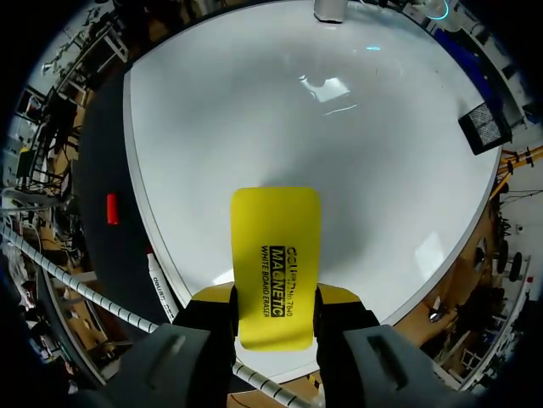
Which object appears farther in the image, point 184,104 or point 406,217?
point 184,104

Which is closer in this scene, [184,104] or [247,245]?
[247,245]

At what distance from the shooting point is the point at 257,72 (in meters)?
0.168

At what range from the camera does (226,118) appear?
6.39 inches

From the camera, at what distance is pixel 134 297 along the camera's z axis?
149 mm

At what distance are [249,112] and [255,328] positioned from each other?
18.3 centimetres

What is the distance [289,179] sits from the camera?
154 millimetres

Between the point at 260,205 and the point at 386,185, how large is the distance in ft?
0.432

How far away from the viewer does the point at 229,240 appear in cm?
15.0

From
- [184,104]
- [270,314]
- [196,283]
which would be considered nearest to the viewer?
[270,314]

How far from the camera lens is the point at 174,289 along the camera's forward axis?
146 mm

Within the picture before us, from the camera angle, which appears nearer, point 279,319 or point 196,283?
point 279,319

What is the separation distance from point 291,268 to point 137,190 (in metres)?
0.186

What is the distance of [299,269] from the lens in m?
0.096

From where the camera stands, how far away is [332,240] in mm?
147

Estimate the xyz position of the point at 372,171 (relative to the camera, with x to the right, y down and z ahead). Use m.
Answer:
(0.092, -0.035, 0.152)

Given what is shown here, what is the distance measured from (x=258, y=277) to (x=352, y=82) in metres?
0.227

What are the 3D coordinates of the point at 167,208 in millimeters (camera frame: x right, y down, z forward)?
(-108, 1, 155)

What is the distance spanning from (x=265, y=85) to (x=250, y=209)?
0.511 feet

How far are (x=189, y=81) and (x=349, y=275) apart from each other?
0.958 feet

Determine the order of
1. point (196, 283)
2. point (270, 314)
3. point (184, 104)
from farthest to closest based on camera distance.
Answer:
point (184, 104) > point (196, 283) > point (270, 314)

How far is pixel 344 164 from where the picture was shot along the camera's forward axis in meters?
0.154

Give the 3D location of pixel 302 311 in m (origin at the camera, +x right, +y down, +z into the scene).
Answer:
(0.015, 0.059, 0.089)
